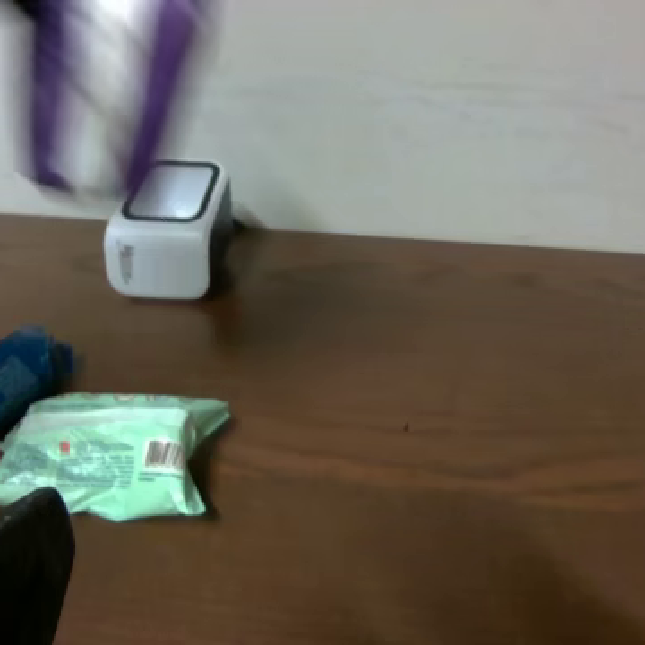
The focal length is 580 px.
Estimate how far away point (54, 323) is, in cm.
46.6
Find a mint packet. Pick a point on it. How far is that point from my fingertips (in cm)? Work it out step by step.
Where the fingertips would meet: pixel (350, 533), depth ≈ 9.5 cm
Mint packet: pixel (103, 447), depth ≈ 30.0 cm
Ahead = object depth − fingertip depth = 30.0 − 9.5 = 20.5 cm
Right of the fingertips ≈ -12.8 cm
Down from the fingertips ≈ 3.1 cm
Straight-line distance = √(ahead² + right² + down²) = √(20.5² + (-12.8)² + 3.1²) = 24.4 cm
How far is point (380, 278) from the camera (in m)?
0.54
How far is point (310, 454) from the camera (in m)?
0.34
